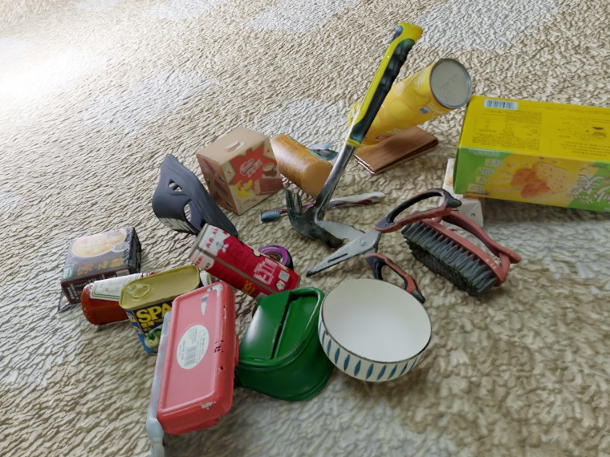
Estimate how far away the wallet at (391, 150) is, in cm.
115.2
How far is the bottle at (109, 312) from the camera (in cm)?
96.7
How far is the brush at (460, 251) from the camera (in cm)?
86.3
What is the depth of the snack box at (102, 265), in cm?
107.8
